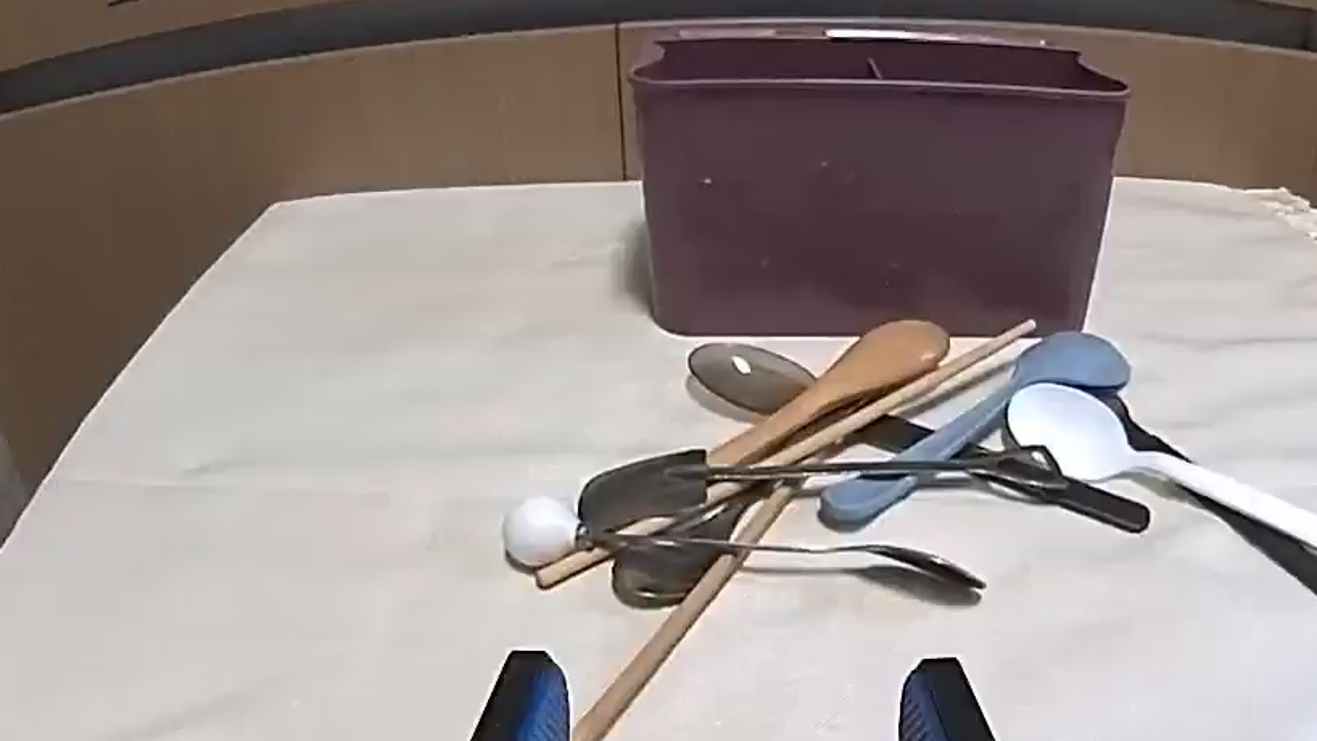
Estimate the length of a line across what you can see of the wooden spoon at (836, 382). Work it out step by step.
Physical size ≈ 8.7 cm
Edge pixels: (727, 438), (942, 328)
Size in pixels = √((942 − 727)² + (438 − 328)²) = 242 px
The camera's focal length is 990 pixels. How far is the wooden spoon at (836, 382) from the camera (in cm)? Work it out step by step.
Distance = focal length × physical size / size in pixels = 990 × 8.7 / 242 = 35.6 cm
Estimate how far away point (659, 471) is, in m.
0.312
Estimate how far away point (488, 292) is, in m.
0.426
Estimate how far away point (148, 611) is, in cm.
26.0
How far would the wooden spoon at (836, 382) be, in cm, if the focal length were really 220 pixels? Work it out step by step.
Distance = focal length × physical size / size in pixels = 220 × 8.7 / 242 = 7.9 cm
